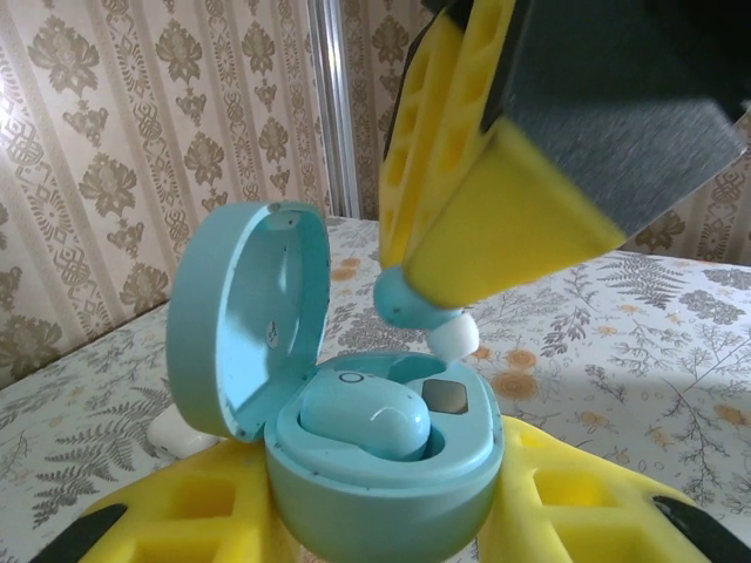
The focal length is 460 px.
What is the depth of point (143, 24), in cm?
53.2
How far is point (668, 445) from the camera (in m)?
0.330
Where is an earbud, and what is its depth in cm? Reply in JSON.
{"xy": [412, 307], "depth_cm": 10.0}
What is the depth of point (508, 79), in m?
0.073
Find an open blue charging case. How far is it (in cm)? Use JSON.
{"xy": [245, 323], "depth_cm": 8.3}
